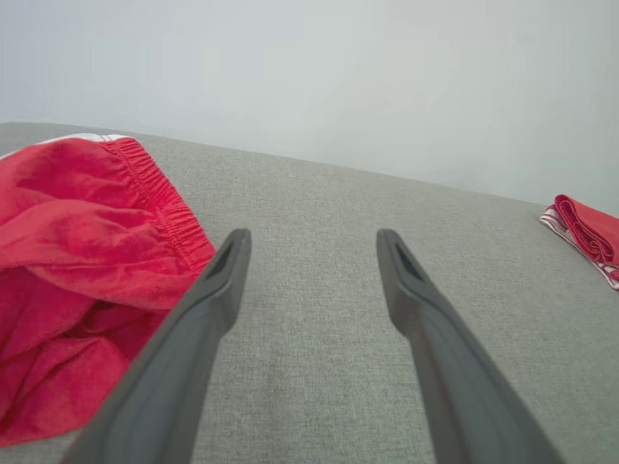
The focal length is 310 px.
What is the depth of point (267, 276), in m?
0.220
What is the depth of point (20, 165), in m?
0.124
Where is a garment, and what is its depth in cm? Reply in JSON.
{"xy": [51, 249], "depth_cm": 10.5}
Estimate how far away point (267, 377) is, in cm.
16.7
